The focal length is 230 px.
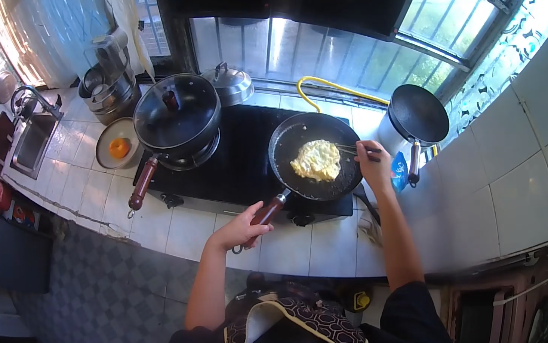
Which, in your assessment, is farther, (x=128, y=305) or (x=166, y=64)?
(x=128, y=305)

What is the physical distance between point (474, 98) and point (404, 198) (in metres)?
0.508

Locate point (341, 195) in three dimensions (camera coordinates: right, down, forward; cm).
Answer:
(19.7, 7.1, 64.9)

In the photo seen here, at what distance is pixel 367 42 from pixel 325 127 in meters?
0.405

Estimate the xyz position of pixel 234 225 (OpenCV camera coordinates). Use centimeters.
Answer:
(-8.1, 10.8, 45.2)

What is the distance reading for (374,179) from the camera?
1.444 ft

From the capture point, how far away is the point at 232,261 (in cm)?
67.1

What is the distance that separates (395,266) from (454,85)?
0.837 m

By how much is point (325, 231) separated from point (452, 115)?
73.1cm

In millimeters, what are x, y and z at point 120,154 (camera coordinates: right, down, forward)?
(-572, -55, 714)

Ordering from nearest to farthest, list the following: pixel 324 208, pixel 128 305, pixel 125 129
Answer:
pixel 324 208 → pixel 125 129 → pixel 128 305

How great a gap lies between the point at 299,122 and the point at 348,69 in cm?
36.6

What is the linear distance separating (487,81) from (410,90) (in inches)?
13.32

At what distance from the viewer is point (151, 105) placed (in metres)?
0.699

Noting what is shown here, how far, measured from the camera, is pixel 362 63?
0.815 metres

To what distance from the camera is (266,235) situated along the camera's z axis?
2.255 feet

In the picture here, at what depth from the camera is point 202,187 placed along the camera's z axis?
72.0 centimetres

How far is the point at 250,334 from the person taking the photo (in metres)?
0.270

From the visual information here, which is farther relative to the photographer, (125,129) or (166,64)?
(166,64)

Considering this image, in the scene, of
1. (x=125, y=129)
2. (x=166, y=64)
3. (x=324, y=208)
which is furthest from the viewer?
(x=166, y=64)

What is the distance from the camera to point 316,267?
651 mm

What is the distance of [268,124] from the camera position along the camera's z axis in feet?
2.507

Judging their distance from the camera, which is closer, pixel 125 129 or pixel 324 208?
pixel 324 208
